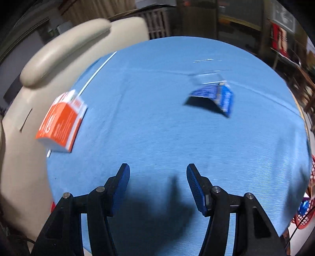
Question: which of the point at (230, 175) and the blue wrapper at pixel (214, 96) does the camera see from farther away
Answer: The blue wrapper at pixel (214, 96).

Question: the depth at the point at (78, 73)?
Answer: Roughly 16.3 inches.

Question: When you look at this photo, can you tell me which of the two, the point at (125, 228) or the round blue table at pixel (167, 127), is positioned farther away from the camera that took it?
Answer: The round blue table at pixel (167, 127).

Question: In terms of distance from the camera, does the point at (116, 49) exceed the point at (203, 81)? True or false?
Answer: True.

